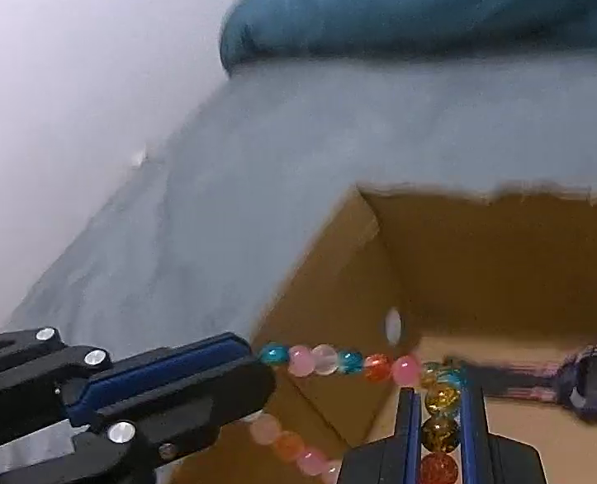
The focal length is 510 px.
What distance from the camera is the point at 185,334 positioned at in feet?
1.427

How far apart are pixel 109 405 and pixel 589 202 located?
201mm

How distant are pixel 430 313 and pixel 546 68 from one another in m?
0.378

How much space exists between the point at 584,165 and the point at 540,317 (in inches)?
7.29

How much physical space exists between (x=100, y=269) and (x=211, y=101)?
1.394ft

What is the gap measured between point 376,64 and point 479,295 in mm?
522

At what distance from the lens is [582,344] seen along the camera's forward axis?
249mm

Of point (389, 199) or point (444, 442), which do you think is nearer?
point (444, 442)

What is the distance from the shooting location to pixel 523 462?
0.080 metres

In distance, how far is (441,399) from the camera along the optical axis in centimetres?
11.2

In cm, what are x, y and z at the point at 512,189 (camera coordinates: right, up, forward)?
(9.6, 2.5, 21.5)

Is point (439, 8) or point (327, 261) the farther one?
point (439, 8)

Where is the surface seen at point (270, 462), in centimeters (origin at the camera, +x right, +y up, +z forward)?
(-1.7, -9.7, 21.3)

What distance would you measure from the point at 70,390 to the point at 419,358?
0.226 metres

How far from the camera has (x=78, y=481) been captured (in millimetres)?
93

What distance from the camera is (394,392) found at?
0.290 metres

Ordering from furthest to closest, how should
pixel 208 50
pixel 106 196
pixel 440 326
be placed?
pixel 208 50, pixel 106 196, pixel 440 326

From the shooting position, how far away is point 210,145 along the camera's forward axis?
0.744 m

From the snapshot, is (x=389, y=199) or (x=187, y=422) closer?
(x=187, y=422)

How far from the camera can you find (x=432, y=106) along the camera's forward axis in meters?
0.553

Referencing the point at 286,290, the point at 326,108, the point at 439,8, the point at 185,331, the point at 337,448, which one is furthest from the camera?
the point at 326,108

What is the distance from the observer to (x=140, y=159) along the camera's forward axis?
1644mm

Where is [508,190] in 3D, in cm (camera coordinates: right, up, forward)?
(9.5, 2.5, 21.7)
